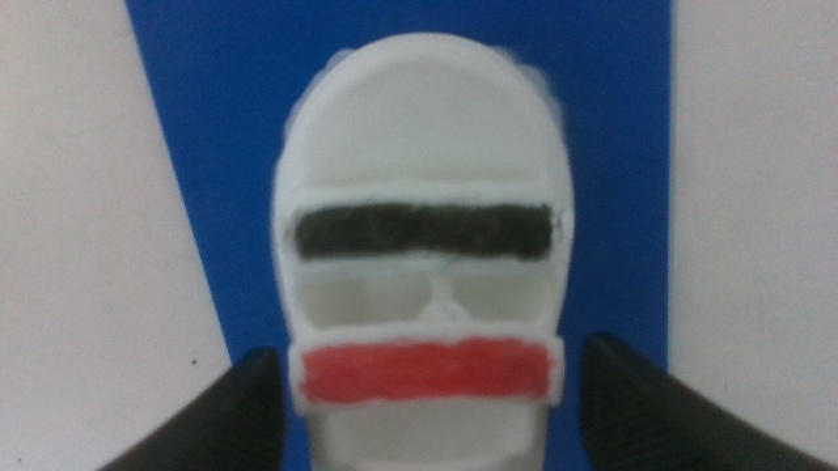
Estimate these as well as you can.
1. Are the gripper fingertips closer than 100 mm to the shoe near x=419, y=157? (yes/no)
yes
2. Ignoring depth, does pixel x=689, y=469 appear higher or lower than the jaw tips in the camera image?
lower
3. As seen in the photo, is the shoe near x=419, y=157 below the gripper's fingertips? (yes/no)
no
